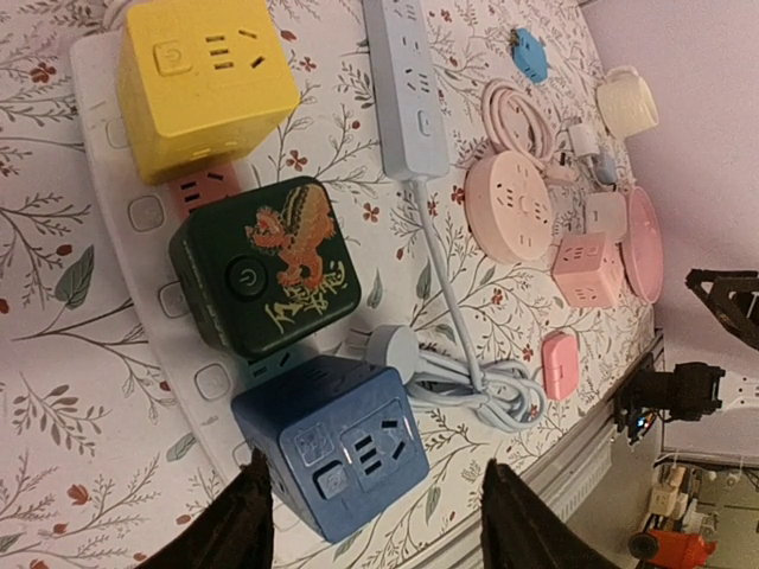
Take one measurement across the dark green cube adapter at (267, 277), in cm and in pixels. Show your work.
Physical size ≈ 5.4 cm
Edges: (238, 196), (291, 343)
Apparent size = √((291 − 238)² + (343 − 196)²) = 156 px
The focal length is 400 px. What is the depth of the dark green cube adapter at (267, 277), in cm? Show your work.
Distance from the camera = focal length × physical size ÷ apparent size = 400 × 5.4 ÷ 156 = 13.8 cm
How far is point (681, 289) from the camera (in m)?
0.641
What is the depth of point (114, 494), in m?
0.160
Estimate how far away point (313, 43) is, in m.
0.255
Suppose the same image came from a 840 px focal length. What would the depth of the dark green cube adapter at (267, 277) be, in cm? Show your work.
Distance from the camera = focal length × physical size ÷ apparent size = 840 × 5.4 ÷ 156 = 29.1 cm
